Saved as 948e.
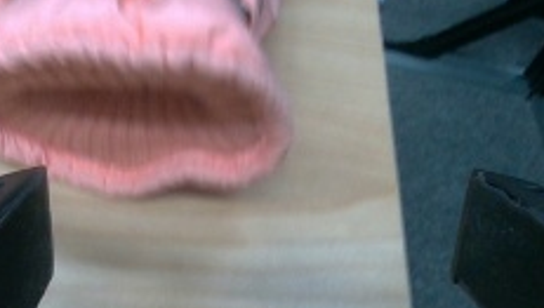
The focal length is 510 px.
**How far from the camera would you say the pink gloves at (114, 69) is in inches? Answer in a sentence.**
The camera depth at the pink gloves at (114, 69) is 4.7 inches.

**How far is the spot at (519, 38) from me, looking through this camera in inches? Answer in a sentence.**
The camera sees the spot at (519, 38) at a depth of 56.4 inches.

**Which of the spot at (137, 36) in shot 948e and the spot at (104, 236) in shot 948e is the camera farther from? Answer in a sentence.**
Of the pair the spot at (137, 36) in shot 948e and the spot at (104, 236) in shot 948e, the one farther out is the spot at (104, 236) in shot 948e.

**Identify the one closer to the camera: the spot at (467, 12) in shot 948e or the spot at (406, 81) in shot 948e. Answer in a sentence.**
Of the spot at (467, 12) in shot 948e and the spot at (406, 81) in shot 948e, the camera is closer to the spot at (406, 81) in shot 948e.

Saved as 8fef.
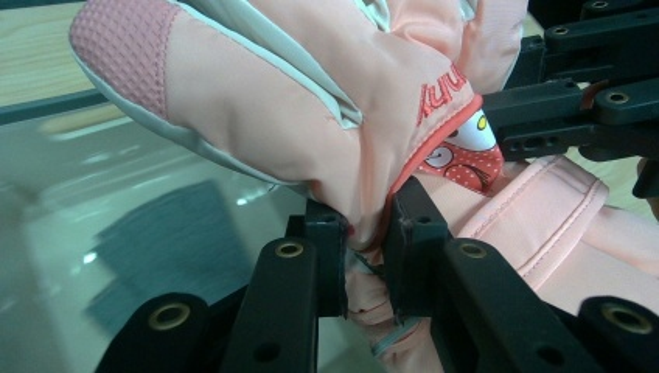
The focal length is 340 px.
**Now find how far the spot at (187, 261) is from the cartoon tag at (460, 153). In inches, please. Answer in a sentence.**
The real-world distance between the cartoon tag at (460, 153) and the spot at (187, 261) is approximately 9.2 inches.

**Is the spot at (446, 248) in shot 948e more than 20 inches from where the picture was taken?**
Yes

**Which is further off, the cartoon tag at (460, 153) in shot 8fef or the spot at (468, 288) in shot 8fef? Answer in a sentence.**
Of the cartoon tag at (460, 153) in shot 8fef and the spot at (468, 288) in shot 8fef, the one sitting further away is the cartoon tag at (460, 153) in shot 8fef.

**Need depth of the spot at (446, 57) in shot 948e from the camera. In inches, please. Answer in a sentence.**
Judging by eye, the spot at (446, 57) in shot 948e is 51.9 inches from the camera.

